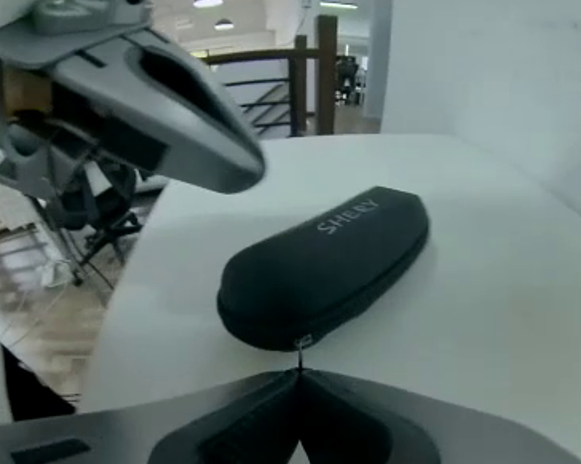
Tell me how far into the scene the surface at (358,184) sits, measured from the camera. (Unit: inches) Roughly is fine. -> about 12 inches
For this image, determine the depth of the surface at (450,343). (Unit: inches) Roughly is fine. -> about 5 inches
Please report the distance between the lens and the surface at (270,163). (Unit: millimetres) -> about 382 millimetres
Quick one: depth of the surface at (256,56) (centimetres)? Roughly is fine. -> about 159 centimetres
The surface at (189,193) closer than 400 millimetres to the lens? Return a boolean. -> true
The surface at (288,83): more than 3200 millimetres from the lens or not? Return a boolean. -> false
